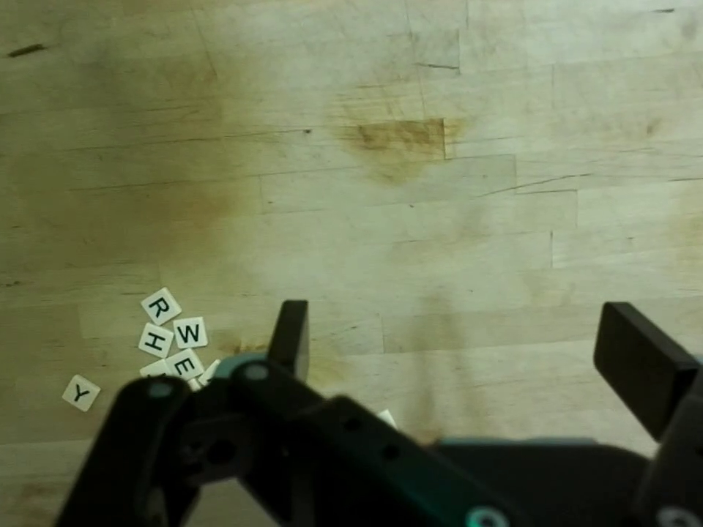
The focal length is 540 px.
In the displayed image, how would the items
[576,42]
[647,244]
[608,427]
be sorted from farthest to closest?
[608,427] > [647,244] > [576,42]

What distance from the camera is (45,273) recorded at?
33.4cm

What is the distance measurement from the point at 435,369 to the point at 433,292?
0.05 m

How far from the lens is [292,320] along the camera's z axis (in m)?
0.14

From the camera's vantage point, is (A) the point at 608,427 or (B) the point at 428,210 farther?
(A) the point at 608,427

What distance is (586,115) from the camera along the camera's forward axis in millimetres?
304

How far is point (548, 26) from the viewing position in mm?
295

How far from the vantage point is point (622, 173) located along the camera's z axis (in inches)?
12.20

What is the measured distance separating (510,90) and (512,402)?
0.19 metres

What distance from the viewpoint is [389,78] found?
303 mm

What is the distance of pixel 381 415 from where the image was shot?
343mm

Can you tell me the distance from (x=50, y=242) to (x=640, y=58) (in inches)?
14.13

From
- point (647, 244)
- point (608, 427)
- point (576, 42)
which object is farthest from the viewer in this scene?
point (608, 427)

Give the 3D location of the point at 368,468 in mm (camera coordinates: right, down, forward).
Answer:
(3, 31, 81)

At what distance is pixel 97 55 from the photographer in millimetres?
306

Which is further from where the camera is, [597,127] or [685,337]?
[685,337]

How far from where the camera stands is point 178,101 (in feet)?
1.02

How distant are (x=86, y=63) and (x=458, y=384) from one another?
292 millimetres

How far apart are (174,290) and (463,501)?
29.1 cm

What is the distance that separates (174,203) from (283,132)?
7.8 cm

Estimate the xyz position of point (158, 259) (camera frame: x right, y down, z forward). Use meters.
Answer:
(-0.119, -0.002, 0.330)

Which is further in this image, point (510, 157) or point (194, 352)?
point (194, 352)

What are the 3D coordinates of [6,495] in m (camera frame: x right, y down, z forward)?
(-0.237, 0.159, 0.368)
